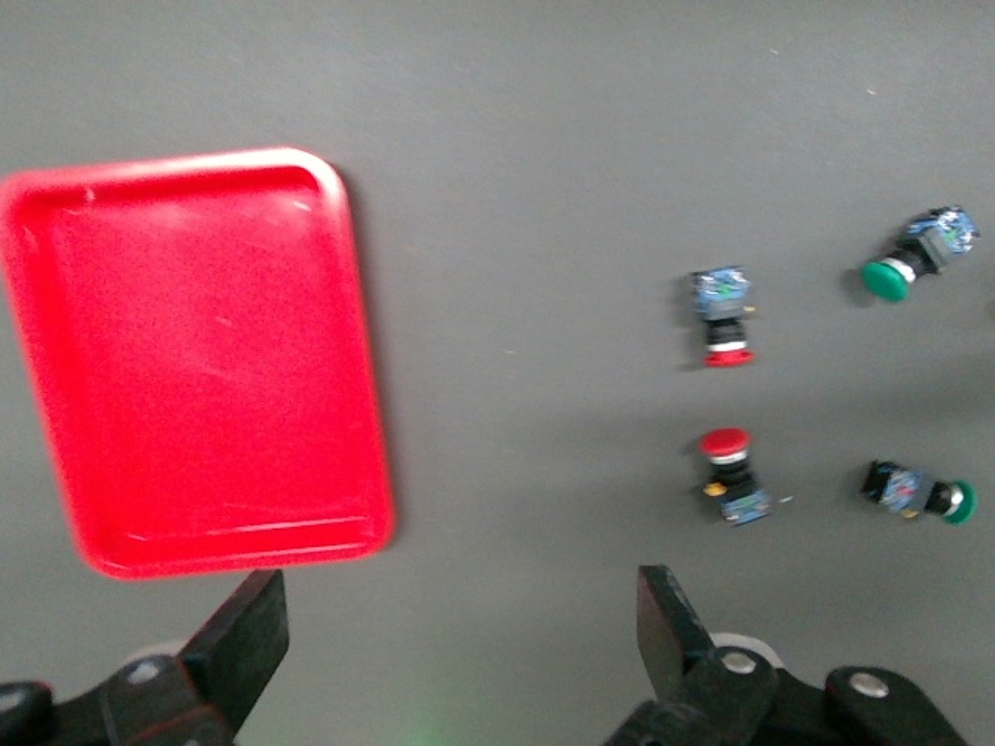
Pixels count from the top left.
**move needed by the fingertips to reach the red tray at (x=184, y=288), gripper frame
Write numbers in words.**
Twenty-five centimetres to the left, eleven centimetres up and thirty-three centimetres forward

**how far away is the red-capped button at (x=726, y=442) from the camera in this shot
Write numbers in words.**
Fifty-one centimetres

**What's the horizontal offset of the red-capped button at (x=726, y=442) from the tool tip in this view? Write numbers in words.**
Twenty centimetres to the right

